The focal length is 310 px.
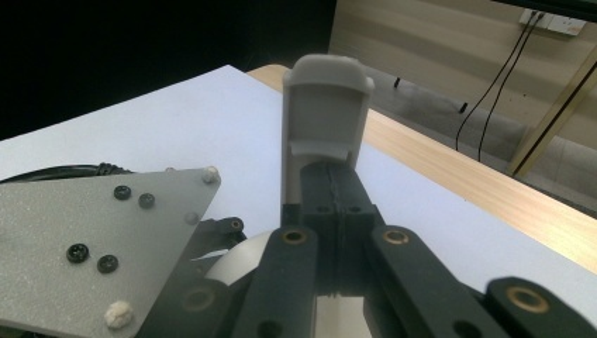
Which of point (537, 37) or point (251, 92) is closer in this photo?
point (251, 92)

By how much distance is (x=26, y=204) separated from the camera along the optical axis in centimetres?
7.7

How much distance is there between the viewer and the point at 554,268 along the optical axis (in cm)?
25.6

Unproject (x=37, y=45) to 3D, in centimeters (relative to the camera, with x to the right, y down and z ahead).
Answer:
(-48.9, -23.0, 57.0)

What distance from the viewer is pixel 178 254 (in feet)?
0.286

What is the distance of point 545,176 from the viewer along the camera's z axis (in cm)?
138.0

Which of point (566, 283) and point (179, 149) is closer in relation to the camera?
point (566, 283)

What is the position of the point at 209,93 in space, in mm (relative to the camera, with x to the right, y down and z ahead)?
(-126, -106, 434)

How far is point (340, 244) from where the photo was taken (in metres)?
0.079

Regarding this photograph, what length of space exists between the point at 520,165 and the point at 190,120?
1422 mm

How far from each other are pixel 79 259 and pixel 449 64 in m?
1.433

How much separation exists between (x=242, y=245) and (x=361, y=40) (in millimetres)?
1479

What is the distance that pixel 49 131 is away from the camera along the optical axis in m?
0.352

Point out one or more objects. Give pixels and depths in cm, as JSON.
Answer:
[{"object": "white container", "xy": [234, 266], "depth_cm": 10.2}]

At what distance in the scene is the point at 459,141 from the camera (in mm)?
1522

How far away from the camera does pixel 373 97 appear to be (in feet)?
5.928

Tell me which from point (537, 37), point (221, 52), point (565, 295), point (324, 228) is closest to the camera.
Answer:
point (324, 228)

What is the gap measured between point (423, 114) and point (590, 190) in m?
0.798
